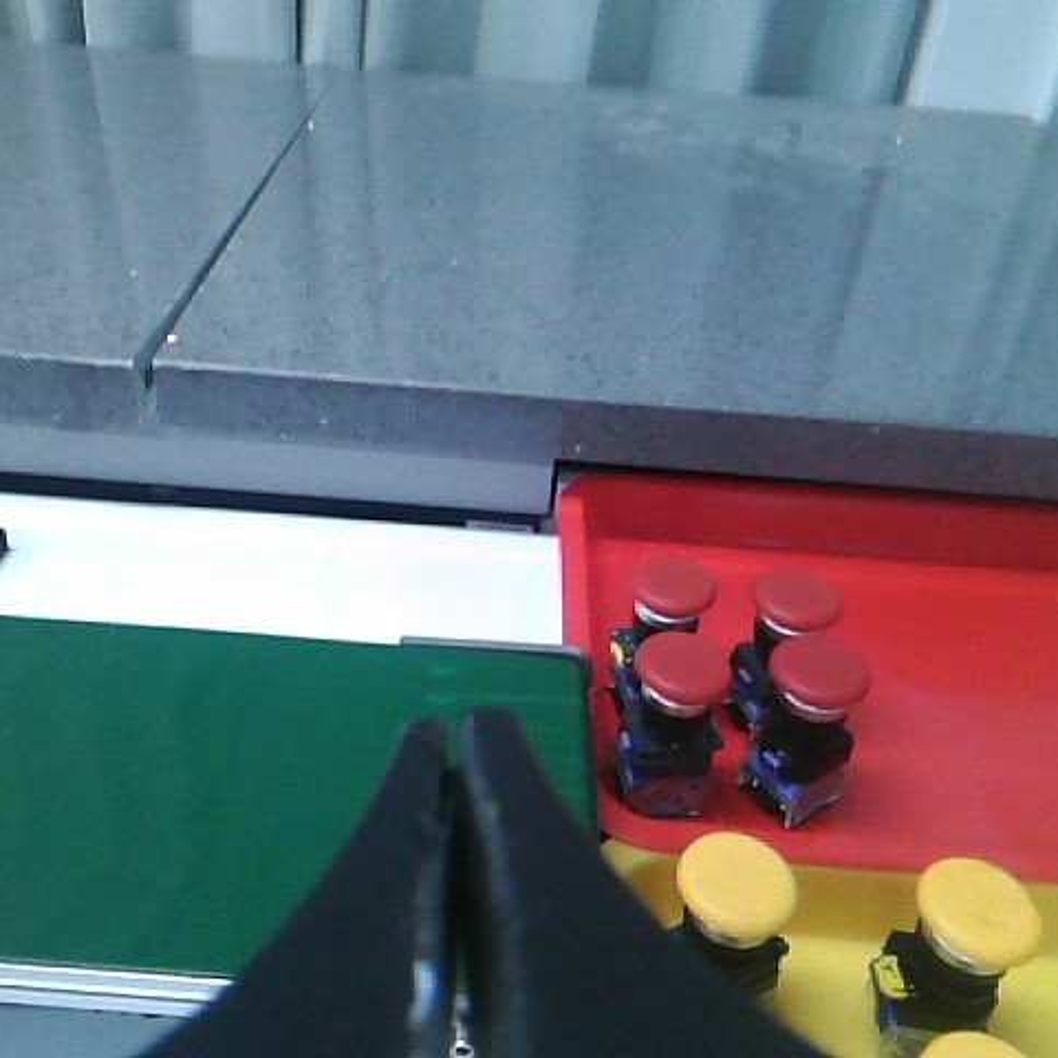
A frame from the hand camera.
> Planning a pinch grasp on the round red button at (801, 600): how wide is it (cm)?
Around 3.6 cm
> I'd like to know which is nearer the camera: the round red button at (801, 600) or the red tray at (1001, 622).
The round red button
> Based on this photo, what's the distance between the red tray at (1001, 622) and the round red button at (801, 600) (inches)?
Around 7.0 in
